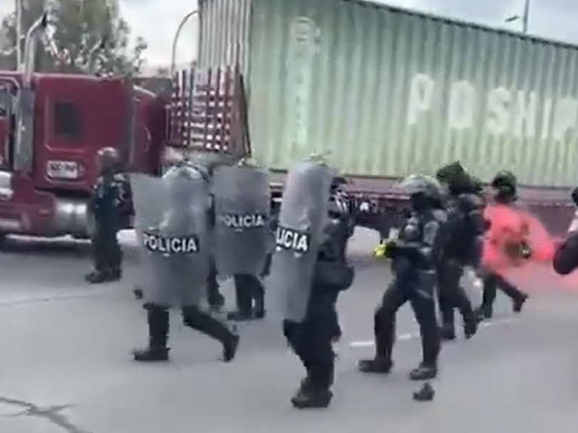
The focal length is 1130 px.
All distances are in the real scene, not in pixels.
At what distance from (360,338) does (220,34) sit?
18.4 feet

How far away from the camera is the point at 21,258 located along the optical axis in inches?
530

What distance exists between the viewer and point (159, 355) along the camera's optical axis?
8028mm

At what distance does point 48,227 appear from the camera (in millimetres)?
13470

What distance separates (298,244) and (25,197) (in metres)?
7.49

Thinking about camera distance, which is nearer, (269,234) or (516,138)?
(269,234)

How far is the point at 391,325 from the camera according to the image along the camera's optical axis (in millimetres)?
8034

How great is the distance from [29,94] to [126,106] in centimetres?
116

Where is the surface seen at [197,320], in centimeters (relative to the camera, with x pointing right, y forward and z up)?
(-64, 786, -72)

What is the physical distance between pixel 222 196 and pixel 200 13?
6458 millimetres

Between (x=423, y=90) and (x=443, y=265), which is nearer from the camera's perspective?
(x=443, y=265)

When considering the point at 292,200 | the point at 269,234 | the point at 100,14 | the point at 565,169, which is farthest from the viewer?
the point at 100,14

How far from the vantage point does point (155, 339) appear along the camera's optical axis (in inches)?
316

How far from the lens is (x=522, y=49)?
51.6 feet

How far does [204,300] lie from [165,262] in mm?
1372

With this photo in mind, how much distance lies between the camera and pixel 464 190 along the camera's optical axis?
9222 mm

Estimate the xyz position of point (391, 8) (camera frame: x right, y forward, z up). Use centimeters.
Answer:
(127, 1412, 260)

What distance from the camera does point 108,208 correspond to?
11719 mm

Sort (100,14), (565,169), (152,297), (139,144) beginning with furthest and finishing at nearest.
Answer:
(100,14) > (565,169) > (139,144) > (152,297)

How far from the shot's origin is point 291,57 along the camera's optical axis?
13.2 m

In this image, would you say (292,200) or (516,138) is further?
(516,138)

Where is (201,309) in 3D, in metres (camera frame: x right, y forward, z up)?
(-0.61, 7.93, -0.66)

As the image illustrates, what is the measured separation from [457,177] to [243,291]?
2.16 m
